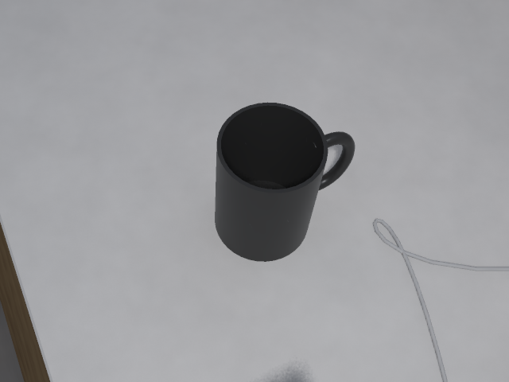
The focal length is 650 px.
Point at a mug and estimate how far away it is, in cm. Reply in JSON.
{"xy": [271, 162], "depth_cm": 54.2}
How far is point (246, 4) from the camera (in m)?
0.687
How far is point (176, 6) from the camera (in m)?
0.679
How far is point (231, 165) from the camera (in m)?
0.523
